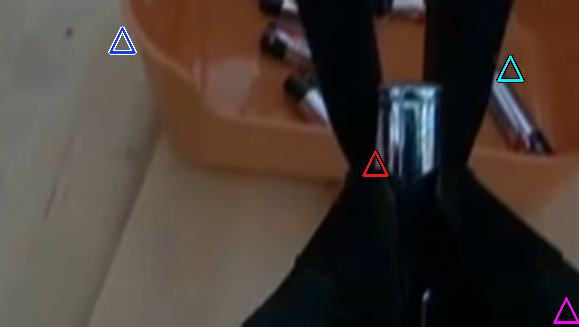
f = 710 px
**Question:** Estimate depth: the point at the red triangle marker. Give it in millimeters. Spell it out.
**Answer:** one hundred ten millimetres

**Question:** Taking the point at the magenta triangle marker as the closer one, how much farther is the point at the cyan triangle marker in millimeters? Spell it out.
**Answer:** two hundred eighty-three millimetres

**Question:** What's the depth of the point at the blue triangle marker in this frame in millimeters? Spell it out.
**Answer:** three hundred thirty-four millimetres

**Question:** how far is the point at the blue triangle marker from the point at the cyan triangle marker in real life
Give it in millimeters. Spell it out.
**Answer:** one hundred eighty-nine millimetres

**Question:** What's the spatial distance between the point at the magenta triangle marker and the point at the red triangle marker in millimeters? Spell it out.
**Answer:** forty-nine millimetres

